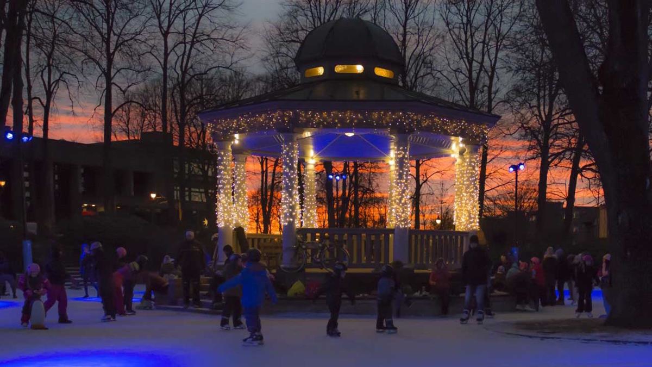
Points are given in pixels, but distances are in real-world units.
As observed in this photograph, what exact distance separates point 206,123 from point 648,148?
1235cm

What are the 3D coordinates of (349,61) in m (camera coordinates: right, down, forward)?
(0.61, -3.17, 24.00)

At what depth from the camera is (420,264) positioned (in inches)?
888

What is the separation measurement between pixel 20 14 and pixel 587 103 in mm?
18957

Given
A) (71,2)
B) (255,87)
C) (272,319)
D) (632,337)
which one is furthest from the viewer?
(255,87)

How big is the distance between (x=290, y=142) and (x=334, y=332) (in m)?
8.36

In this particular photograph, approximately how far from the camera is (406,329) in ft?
53.4

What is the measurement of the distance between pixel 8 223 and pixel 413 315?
85.2 ft

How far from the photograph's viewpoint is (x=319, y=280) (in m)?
21.7

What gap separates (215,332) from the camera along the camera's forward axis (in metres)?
15.6

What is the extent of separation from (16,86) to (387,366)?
29.3 metres

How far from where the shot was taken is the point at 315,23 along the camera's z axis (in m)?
44.4

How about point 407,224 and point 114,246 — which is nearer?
point 407,224

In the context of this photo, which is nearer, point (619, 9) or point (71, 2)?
point (619, 9)

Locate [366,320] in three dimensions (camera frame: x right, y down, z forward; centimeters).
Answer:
(80, 270, 1827)

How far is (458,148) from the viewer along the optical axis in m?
25.1

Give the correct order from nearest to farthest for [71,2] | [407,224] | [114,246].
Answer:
[407,224]
[71,2]
[114,246]

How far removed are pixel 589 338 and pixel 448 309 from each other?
19.7 feet

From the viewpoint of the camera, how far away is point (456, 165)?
81.8 ft

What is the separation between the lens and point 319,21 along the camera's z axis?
4425cm

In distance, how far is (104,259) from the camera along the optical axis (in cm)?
1842

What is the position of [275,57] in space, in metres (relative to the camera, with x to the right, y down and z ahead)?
(-2.50, -6.20, 45.53)

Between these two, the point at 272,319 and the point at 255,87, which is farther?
the point at 255,87
